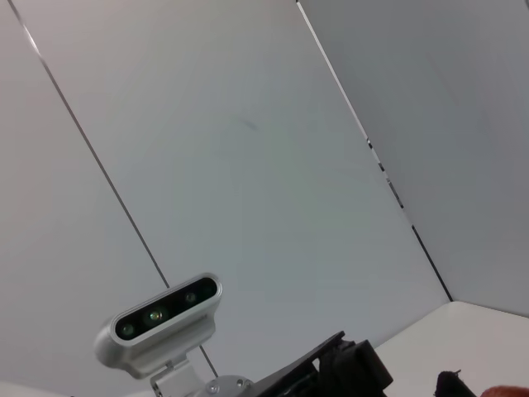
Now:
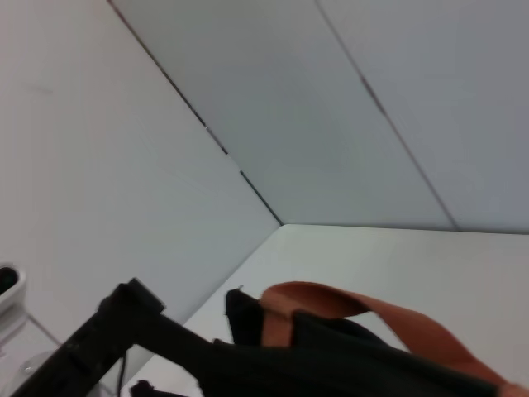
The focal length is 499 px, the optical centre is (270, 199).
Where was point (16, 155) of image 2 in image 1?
[214, 177]
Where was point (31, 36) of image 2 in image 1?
[250, 75]
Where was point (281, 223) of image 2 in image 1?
[451, 298]
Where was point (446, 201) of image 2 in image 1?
out of view
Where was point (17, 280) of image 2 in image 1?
[215, 293]
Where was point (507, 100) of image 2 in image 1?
out of view
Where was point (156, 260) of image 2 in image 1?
[314, 304]
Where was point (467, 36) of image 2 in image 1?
out of view
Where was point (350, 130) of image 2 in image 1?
out of view
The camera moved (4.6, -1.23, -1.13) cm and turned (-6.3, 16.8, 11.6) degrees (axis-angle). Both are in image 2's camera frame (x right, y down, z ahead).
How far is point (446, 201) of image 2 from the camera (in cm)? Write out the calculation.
In image 1: out of view, so can't triangulate
Depth ≈ 57.0 cm
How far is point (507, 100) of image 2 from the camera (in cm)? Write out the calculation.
In image 1: out of view, so can't triangulate
Depth ≈ 42.3 cm
